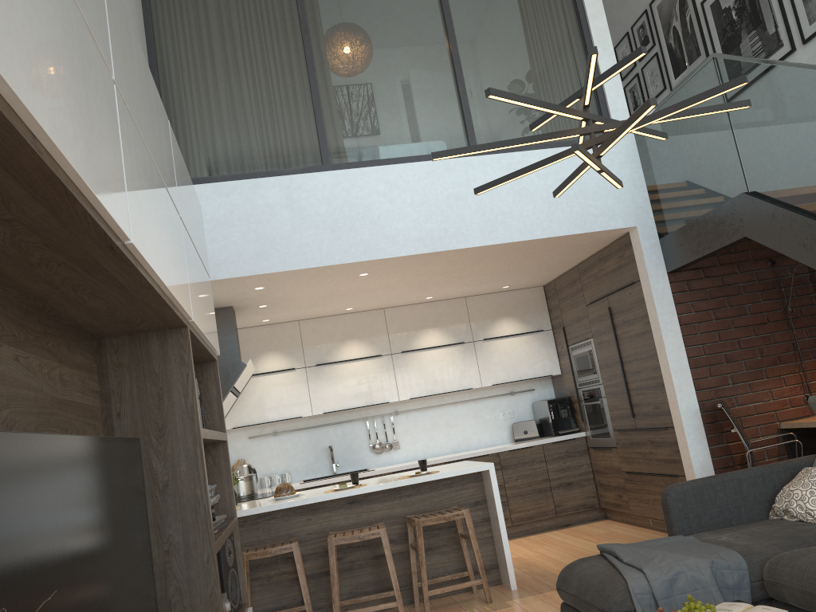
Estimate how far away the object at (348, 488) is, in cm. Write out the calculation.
Edges: (326, 490), (367, 486)
Actual size ≈ 29.0 cm
Size in pixels = √((367 - 326)² + (490 - 486)²) = 41 px
Focal length ≈ 710 px
Depth = focal length · actual size / size in pixels = 710 · 29.0 / 41 = 502.2 cm
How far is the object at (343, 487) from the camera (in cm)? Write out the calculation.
Edges: (328, 491), (359, 486)
Actual size ≈ 21.4 cm
Size in pixels = √((359 - 328)² + (491 - 486)²) = 31 px
Depth = focal length · actual size / size in pixels = 710 · 21.4 / 31 = 490.1 cm
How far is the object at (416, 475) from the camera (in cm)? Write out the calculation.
Edges: (397, 479), (439, 471)
Actual size ≈ 30.2 cm
Size in pixels = √((439 - 397)² + (479 - 471)²) = 43 px
Depth = focal length · actual size / size in pixels = 710 · 30.2 / 43 = 498.7 cm
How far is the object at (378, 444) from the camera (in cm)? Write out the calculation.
Edges: (374, 418), (382, 453)
Actual size ≈ 35.8 cm
Size in pixels = √((382 - 374)² + (453 - 418)²) = 36 px
Depth = focal length · actual size / size in pixels = 710 · 35.8 / 36 = 706.1 cm
